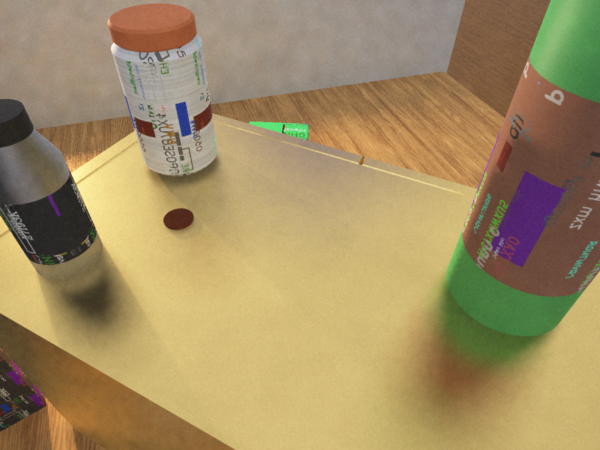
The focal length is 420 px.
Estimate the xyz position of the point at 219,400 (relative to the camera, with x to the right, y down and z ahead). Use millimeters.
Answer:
(-44, 95, 229)

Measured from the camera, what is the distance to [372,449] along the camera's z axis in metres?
0.212

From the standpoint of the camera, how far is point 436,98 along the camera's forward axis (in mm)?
1055

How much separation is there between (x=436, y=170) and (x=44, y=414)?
29.10 inches

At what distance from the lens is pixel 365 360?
0.811ft

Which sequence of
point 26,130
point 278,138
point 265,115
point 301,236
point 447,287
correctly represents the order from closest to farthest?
point 26,130
point 447,287
point 301,236
point 278,138
point 265,115

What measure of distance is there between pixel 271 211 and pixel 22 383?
0.346 meters

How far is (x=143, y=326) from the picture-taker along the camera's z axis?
0.859 feet

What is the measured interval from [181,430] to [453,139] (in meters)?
0.844

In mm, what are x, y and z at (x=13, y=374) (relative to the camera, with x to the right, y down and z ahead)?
(-296, 155, 438)

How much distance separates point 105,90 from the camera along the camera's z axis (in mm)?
922

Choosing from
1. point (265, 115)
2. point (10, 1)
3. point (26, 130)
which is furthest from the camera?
point (265, 115)

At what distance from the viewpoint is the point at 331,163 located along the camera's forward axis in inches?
15.31

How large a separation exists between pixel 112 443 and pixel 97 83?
2.491 ft

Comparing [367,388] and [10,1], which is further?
[10,1]

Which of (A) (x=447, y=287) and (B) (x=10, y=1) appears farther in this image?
(B) (x=10, y=1)

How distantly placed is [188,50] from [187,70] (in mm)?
14

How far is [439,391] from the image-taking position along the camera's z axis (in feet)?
0.768

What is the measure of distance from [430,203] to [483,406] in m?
0.167

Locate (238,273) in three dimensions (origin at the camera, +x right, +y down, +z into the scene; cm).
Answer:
(-4.3, 3.3, 29.3)

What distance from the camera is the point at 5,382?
0.438 m

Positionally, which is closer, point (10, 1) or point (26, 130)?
point (26, 130)

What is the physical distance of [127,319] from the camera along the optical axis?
26.5 centimetres
